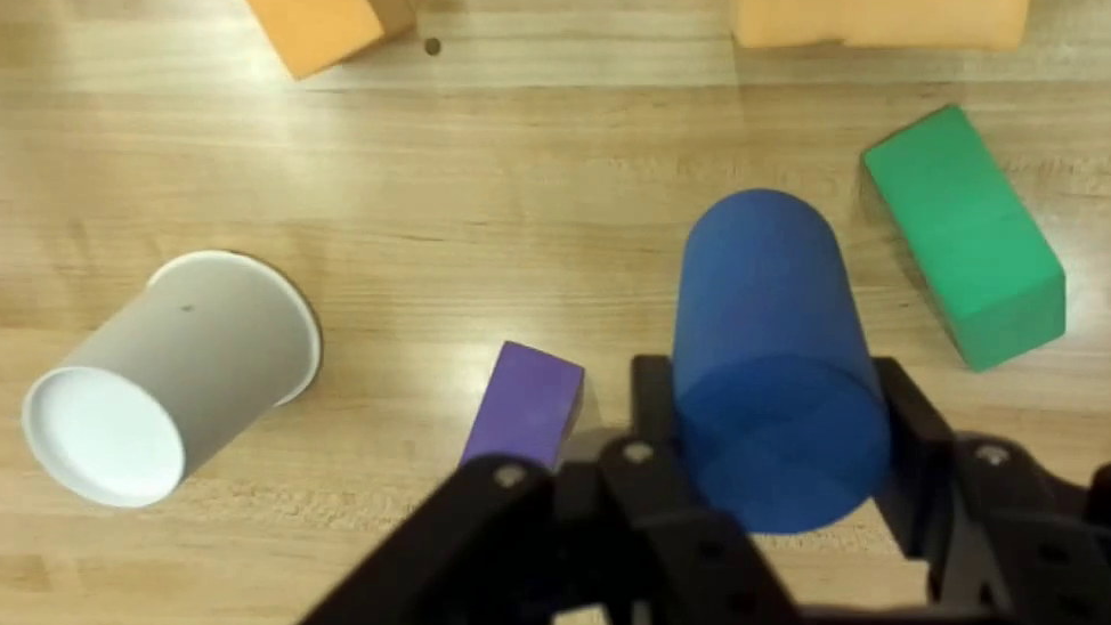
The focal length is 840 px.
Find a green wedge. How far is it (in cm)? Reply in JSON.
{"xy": [970, 243], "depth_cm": 27.9}
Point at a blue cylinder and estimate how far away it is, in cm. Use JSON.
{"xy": [770, 300], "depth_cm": 14.6}
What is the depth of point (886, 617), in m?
0.094
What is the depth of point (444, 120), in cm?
32.4
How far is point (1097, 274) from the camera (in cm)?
32.4
